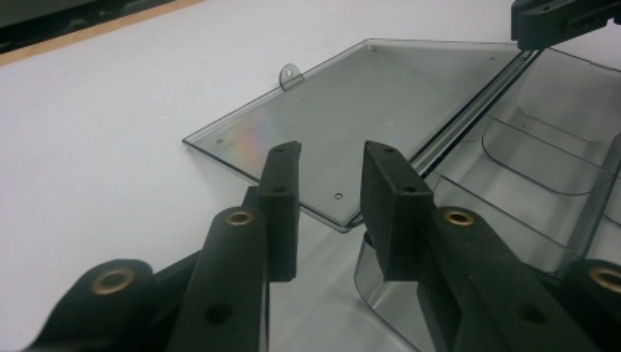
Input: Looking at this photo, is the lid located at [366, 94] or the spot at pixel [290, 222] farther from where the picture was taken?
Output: lid located at [366, 94]
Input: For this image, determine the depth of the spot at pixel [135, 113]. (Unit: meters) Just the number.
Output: 0.209
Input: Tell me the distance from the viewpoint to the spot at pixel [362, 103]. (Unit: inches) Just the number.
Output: 8.7
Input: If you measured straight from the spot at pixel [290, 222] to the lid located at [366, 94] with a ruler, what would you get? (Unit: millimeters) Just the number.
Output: 173
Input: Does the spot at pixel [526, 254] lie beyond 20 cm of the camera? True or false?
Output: false
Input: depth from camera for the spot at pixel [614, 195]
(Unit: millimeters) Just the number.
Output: 164
